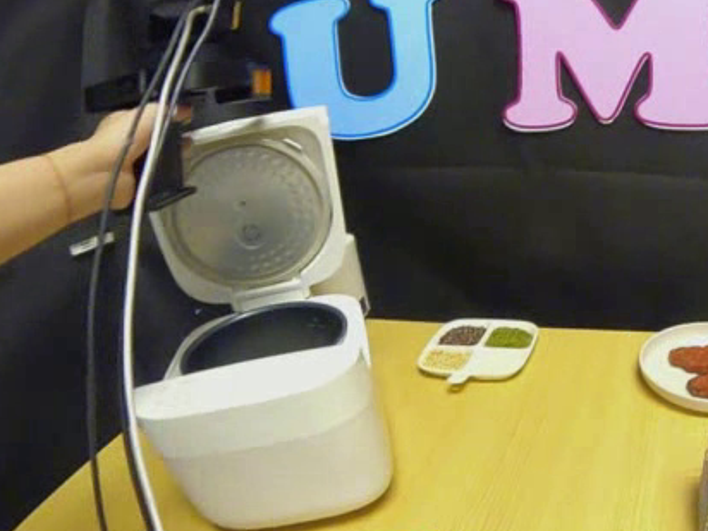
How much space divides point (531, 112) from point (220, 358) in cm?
59.4

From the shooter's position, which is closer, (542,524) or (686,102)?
(542,524)

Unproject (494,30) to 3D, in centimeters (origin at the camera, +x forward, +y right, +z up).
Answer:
(77.4, 18.3, 41.8)

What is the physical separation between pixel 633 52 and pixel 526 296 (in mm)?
491

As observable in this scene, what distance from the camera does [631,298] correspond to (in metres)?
0.819

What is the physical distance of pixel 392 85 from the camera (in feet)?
2.883

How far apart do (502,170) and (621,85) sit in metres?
0.243

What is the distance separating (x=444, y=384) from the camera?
2.353 ft

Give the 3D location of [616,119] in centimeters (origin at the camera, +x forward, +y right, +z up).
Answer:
(73.5, 37.4, 25.9)

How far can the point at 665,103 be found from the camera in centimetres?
69.0

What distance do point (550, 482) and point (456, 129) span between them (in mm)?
622

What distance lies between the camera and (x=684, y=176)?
2.335ft

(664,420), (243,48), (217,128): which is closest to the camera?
(664,420)

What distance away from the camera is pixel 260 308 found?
0.683 meters

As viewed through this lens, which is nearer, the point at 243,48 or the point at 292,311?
the point at 292,311

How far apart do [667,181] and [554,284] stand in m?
0.273

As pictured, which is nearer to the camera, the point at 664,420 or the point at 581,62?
the point at 664,420

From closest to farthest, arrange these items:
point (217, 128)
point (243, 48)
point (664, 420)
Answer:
point (664, 420) → point (217, 128) → point (243, 48)

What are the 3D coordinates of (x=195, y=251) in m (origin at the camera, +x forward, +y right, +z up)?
(0.678, -0.205, 0.022)

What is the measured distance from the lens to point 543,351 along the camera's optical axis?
735 mm

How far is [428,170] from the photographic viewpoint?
35.68 inches

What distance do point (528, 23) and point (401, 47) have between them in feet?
0.689

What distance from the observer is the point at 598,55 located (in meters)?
0.715
